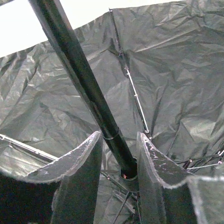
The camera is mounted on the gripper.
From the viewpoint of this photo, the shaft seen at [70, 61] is 84 mm away.
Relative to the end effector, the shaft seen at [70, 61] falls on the left.
